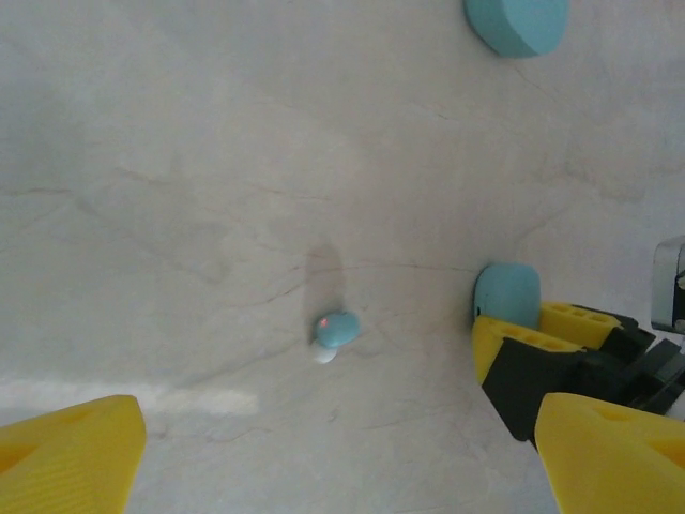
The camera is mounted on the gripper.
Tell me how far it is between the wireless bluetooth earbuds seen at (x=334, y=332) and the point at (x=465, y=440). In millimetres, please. Just about 180 millimetres.
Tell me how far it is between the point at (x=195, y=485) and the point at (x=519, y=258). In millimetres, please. Just about 241 millimetres.
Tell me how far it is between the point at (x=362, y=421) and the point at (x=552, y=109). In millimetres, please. Just about 231 millimetres.
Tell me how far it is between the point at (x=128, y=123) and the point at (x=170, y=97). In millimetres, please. Just about 17 millimetres.
